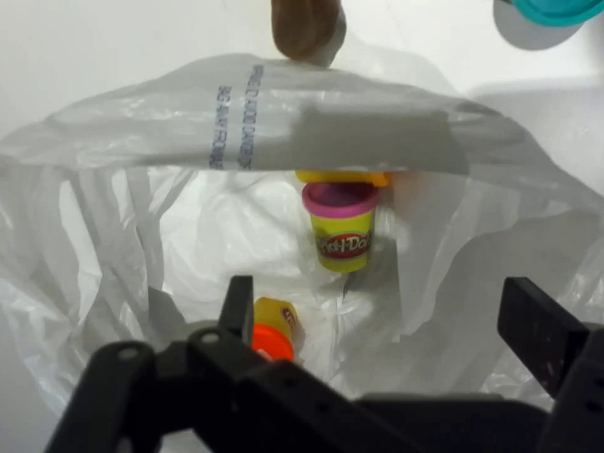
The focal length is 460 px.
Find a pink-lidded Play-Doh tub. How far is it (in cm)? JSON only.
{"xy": [341, 203], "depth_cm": 28.4}
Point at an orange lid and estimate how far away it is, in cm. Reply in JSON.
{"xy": [271, 341], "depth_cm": 33.7}
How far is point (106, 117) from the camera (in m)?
0.219
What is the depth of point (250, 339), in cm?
14.3
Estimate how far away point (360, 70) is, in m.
0.294
